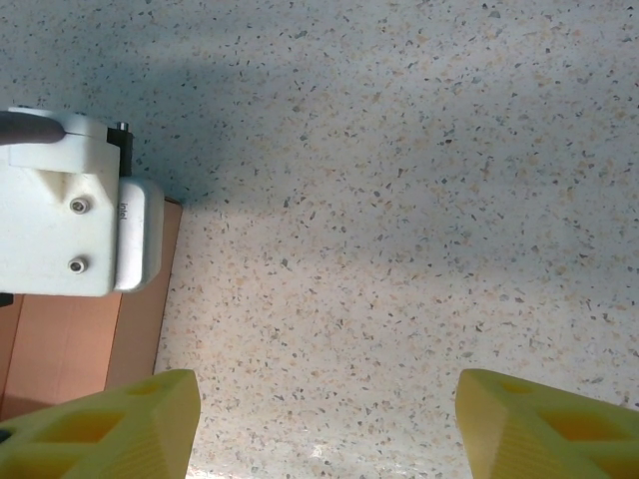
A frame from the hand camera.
Find the real distance, not the image one, between the spot at (x=96, y=111) and the spot at (x=582, y=305). 29.1 centimetres
Which one is more in the foreground, the spot at (x=317, y=145) or the spot at (x=582, y=305)? the spot at (x=582, y=305)
how far away is the spot at (x=344, y=212) from the camera in this shot 20.1 centimetres
Say the depth of the spot at (x=390, y=22). 20.8 centimetres
depth from camera for the spot at (x=105, y=163) 12.6 centimetres
depth check: the spot at (x=328, y=100) vs the spot at (x=96, y=111), which is farther the spot at (x=96, y=111)
